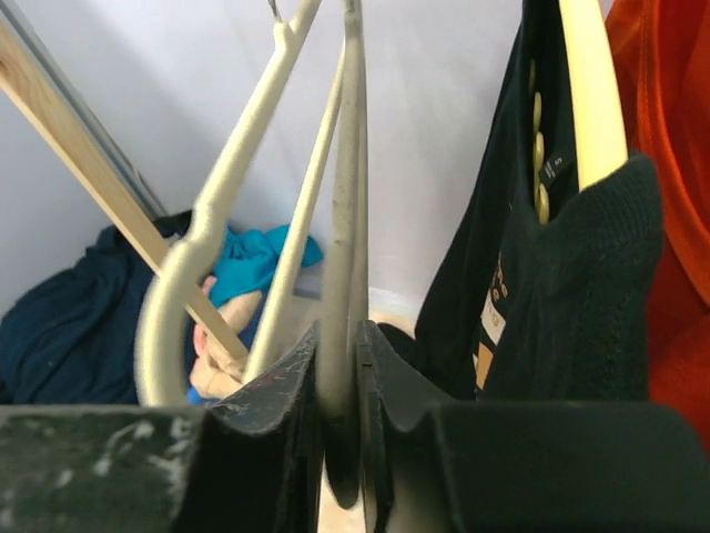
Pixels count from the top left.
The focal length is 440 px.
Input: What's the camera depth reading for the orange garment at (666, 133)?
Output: Approximately 20.0 centimeters
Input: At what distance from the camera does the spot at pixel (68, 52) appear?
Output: Approximately 59.8 centimeters
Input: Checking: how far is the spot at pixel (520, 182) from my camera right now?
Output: Approximately 21.7 centimeters
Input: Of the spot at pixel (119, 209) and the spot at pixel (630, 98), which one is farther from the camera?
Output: The spot at pixel (119, 209)
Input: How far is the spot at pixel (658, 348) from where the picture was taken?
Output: Approximately 15.4 centimeters
